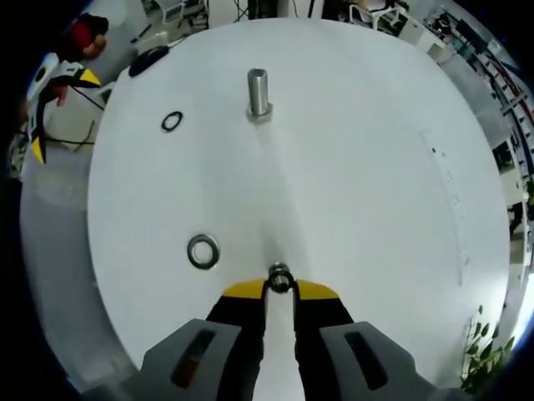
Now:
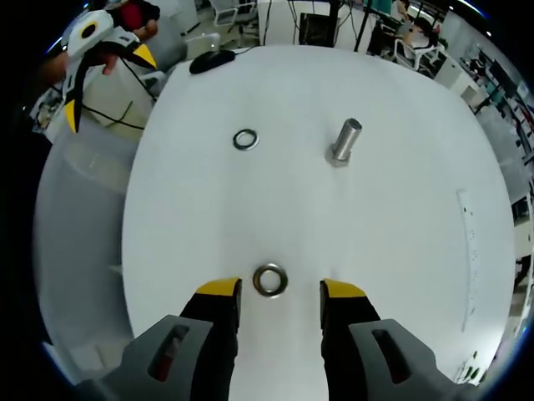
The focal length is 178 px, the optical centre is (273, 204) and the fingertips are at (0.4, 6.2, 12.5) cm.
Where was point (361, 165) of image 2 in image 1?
[291, 119]
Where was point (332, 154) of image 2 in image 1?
[251, 111]
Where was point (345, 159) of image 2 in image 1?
[266, 113]
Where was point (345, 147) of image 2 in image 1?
[260, 100]
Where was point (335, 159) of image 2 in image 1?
[256, 115]
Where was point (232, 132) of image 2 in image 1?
[162, 118]
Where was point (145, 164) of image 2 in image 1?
[99, 174]
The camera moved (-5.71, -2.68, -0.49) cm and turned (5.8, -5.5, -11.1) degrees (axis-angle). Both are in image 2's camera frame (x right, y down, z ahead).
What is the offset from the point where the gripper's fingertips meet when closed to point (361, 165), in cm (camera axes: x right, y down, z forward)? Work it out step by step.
Match in image 1: (291, 119)
Lens distortion: too large to triangulate
Estimated depth ≈ 20.5 cm
Right of the camera ≈ 11.4 cm
Down from the camera ≈ -4.9 cm
From the fingertips = (right, down, depth) - fingertips = (11.4, -4.9, 20.5) - (0.4, 6.2, 12.5) = (11.0, -11.1, 8.0) cm
If I closed now, would that point be between the fingertips? no
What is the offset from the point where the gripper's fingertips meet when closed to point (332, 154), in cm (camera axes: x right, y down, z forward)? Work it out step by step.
Match in image 1: (251, 111)
Lens distortion: too large to triangulate
Estimated depth ≈ 19.6 cm
Right of the camera ≈ 7.0 cm
Down from the camera ≈ -5.9 cm
From the fingertips = (right, down, depth) - fingertips = (7.0, -5.9, 19.6) - (0.4, 6.2, 12.5) = (6.6, -12.1, 7.1) cm
If I closed now, would that point be between the fingertips? no
